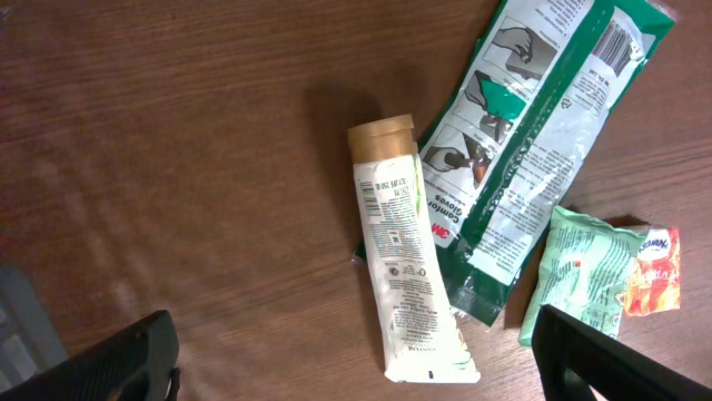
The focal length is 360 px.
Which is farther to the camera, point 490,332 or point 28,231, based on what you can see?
point 490,332

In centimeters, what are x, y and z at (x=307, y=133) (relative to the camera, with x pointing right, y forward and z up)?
(-3.8, 27.9, 5.2)

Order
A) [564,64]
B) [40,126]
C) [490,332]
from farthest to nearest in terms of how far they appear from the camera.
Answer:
1. [490,332]
2. [564,64]
3. [40,126]

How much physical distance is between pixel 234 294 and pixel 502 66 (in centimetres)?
27.4

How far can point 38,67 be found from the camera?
0.805 feet

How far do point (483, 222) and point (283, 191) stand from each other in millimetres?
163

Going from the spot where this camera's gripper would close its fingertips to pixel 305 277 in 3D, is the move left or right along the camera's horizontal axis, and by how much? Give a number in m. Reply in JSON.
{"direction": "left", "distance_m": 0.040}

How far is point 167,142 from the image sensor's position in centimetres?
26.3

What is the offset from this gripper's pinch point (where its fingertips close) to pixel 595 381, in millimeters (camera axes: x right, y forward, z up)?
(49, -24, -2)

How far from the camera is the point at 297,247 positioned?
28.6cm

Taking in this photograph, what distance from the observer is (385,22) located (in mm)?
280

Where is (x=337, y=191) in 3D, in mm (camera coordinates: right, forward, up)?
(-15, 287, 8)

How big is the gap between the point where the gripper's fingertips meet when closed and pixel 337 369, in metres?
0.233

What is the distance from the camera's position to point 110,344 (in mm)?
72

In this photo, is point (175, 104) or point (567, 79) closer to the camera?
point (175, 104)

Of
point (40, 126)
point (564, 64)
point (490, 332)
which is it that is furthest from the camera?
point (490, 332)

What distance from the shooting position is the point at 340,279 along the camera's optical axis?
294 mm

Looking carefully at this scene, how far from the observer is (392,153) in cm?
24.0

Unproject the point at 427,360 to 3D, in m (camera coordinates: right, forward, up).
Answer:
(0.055, 0.278, -0.123)

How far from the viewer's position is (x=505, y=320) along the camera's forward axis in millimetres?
322

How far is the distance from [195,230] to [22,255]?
0.389 feet

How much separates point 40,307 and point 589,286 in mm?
423

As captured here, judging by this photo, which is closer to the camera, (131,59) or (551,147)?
(131,59)

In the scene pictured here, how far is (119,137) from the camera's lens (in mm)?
258

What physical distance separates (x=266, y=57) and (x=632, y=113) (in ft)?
1.056

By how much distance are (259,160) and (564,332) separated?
0.774ft

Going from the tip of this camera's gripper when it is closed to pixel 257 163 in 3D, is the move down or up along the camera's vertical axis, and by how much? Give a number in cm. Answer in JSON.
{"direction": "up", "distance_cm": 6.3}
